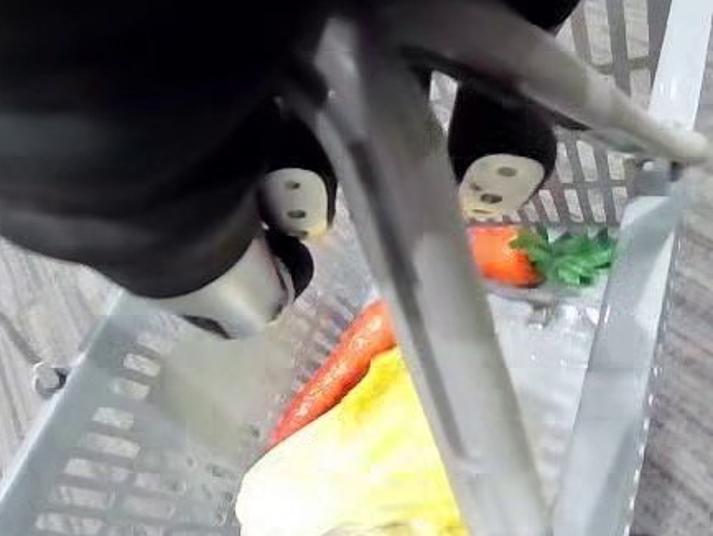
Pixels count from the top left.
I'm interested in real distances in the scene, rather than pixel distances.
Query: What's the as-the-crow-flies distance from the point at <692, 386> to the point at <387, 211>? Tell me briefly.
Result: 0.618 m
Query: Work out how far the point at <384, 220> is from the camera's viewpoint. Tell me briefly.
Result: Close to 0.068 m.
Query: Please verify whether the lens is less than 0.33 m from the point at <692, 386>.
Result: no
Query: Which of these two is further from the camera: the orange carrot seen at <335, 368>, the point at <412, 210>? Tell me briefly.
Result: Farther: the orange carrot seen at <335, 368>
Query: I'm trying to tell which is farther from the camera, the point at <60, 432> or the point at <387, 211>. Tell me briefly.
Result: the point at <60, 432>
